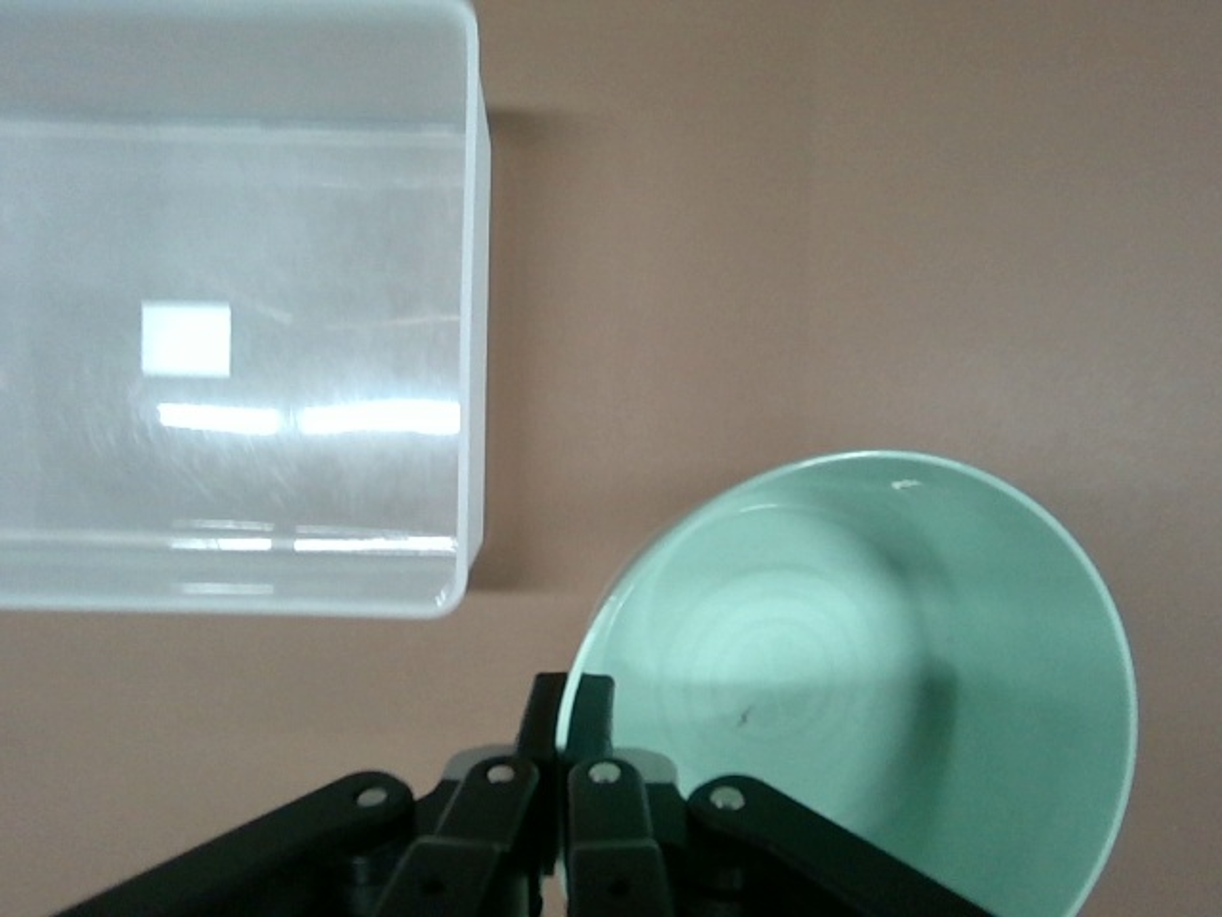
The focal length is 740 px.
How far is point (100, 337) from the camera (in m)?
0.380
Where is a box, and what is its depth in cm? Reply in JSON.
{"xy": [243, 182], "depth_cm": 38.0}
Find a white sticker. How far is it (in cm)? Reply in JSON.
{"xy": [184, 335], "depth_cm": 38.1}
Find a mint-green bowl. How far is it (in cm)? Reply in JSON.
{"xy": [867, 631], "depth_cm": 19.6}
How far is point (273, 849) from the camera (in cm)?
9.8
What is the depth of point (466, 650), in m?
0.385
